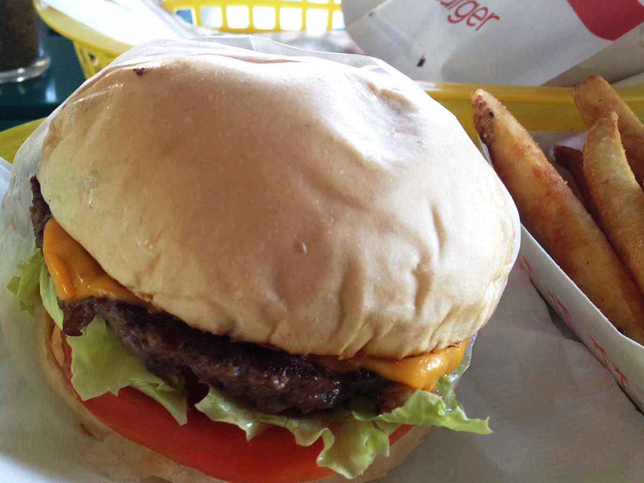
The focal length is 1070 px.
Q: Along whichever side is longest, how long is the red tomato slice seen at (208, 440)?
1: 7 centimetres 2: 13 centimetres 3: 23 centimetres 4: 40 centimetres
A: 1: 7 centimetres
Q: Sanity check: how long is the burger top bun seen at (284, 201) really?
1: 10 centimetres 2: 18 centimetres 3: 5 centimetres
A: 1: 10 centimetres
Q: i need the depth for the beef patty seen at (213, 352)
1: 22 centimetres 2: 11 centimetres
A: 1: 22 centimetres
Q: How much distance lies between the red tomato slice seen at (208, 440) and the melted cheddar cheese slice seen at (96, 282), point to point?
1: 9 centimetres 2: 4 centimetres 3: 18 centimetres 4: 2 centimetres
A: 2: 4 centimetres
